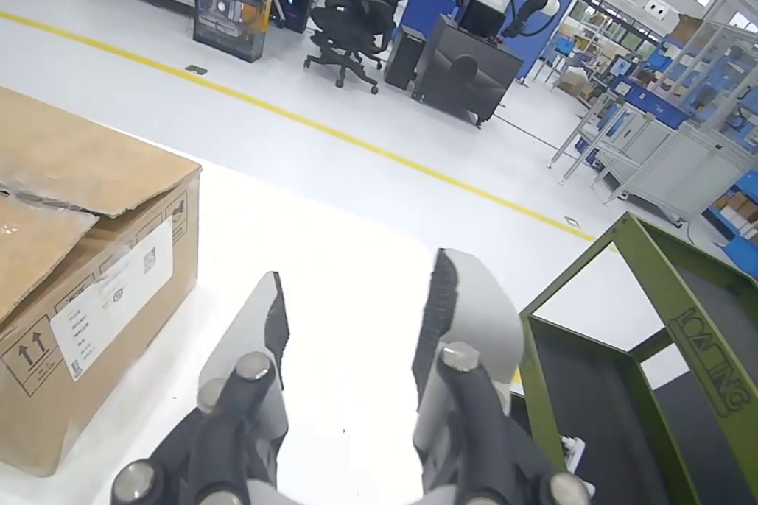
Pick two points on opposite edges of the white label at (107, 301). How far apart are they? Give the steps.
Physical span ≈ 13.0 cm
Edge pixels: (62, 352), (171, 231)
Apparent span = sqrt((171 - 62)^2 + (352 - 231)^2) = 163 px
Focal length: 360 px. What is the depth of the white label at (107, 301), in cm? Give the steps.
Distance = focal length * physical span / apparent span = 360 * 13.0 / 163 = 28.7 cm
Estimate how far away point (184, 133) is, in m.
1.696
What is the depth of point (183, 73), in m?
2.093
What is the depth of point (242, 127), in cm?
191.2
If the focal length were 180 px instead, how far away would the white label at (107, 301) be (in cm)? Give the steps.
Distance = focal length * physical span / apparent span = 180 * 13.0 / 163 = 14.4 cm
